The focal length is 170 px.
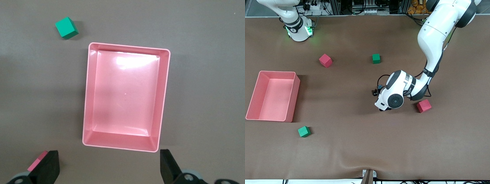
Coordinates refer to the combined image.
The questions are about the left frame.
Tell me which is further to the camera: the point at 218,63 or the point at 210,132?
the point at 210,132

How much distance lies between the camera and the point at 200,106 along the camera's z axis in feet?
2.03

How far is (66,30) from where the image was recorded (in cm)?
54.4

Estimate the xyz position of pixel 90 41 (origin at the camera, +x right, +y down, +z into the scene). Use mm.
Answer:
(-113, -177, 594)

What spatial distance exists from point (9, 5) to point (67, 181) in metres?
0.68

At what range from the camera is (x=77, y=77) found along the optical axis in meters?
0.61

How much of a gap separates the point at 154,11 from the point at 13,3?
0.49 metres

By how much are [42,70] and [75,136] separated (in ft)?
0.90

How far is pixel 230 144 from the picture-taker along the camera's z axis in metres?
0.64

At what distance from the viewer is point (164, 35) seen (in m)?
0.58

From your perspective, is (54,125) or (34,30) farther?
(54,125)

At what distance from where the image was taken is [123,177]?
67.1 cm

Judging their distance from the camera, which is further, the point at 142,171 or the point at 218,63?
the point at 142,171

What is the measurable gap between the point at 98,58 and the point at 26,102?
31.6 cm

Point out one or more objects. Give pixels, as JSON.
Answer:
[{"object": "pink bin", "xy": [164, 98]}]

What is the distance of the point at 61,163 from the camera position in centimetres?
66.8

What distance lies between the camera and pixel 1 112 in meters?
0.64

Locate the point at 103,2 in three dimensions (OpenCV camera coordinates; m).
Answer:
(-0.063, -0.301, 0.573)
